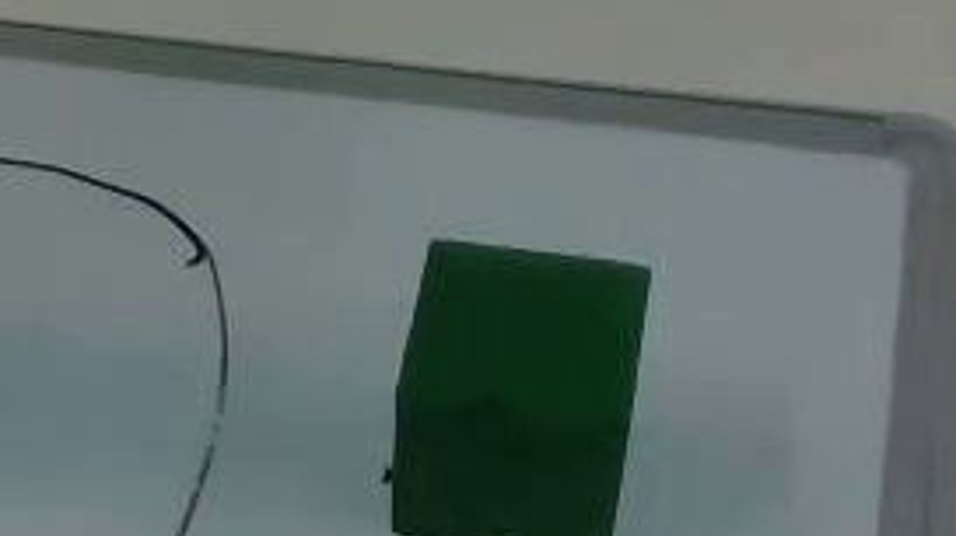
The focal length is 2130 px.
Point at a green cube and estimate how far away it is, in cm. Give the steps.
Pixel: (516, 390)
Edge pixels: (401, 383), (630, 416)
Size in pixels = √((630 − 401)² + (416 − 383)²) = 231 px
True size ≈ 4.8 cm
Distance = focal length × true size ÷ size in pixels = 2130 × 4.8 ÷ 231 = 44.3 cm
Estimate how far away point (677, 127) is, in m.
0.574
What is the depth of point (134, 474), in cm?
50.3
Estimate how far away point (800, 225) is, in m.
0.546
